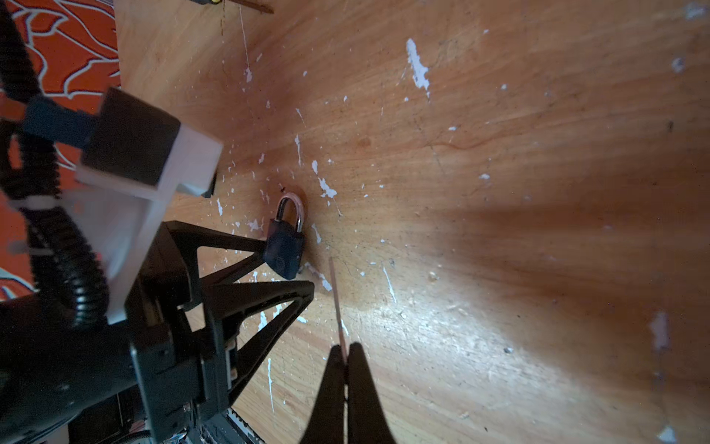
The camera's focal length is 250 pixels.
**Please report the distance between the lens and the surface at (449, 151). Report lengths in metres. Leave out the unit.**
0.125

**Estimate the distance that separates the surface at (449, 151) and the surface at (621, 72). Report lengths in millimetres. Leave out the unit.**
61

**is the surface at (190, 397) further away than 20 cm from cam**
nope

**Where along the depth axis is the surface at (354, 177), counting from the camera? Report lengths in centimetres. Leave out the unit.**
16.4

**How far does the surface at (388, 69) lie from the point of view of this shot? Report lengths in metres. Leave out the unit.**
0.144

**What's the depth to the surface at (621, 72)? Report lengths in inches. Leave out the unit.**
3.4

